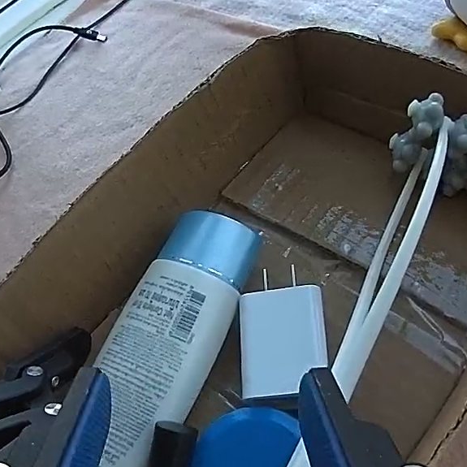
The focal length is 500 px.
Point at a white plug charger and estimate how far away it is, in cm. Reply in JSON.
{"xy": [283, 330], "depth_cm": 19.8}
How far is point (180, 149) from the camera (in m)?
0.244
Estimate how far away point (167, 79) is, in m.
0.355
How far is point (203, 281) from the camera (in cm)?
21.0
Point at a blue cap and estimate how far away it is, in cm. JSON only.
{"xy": [211, 242], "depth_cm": 22.0}
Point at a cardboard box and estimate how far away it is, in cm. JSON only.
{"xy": [279, 143], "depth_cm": 28.1}
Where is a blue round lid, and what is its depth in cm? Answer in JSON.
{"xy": [243, 451], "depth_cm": 17.7}
